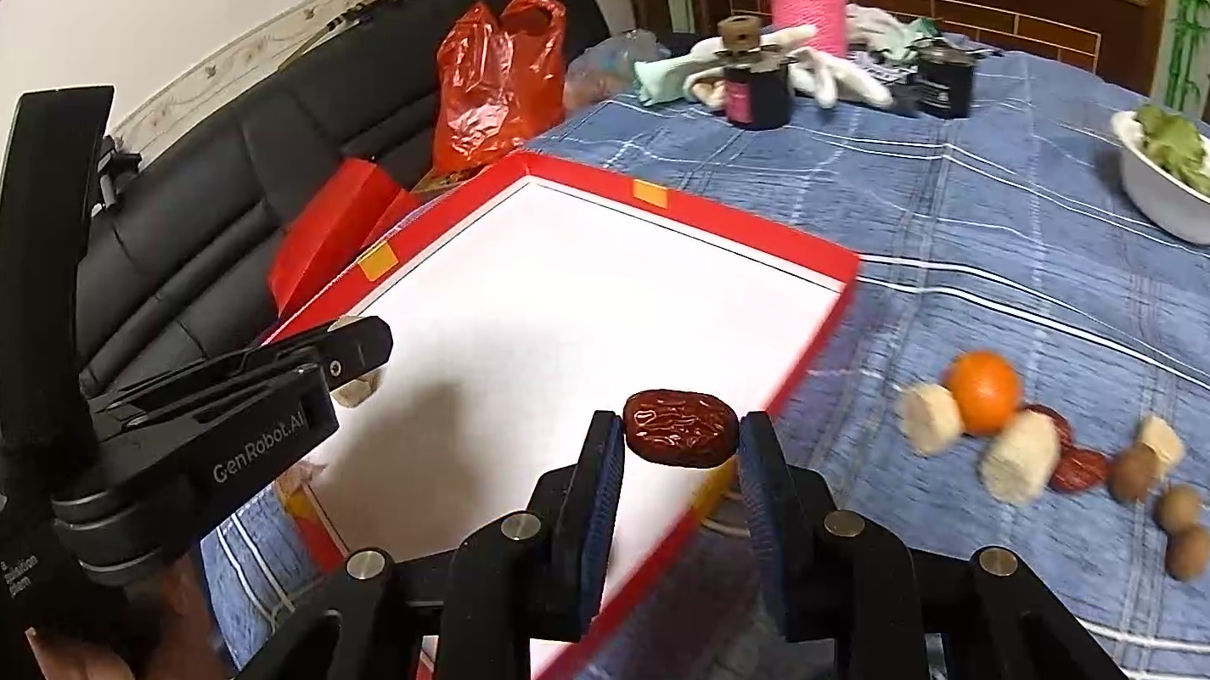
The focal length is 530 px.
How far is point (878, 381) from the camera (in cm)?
21.3
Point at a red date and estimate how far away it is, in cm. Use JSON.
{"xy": [681, 429], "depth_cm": 11.6}
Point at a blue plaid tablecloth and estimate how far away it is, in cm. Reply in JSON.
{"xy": [1044, 251], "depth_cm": 25.9}
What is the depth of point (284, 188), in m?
0.836
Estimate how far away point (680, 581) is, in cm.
16.6
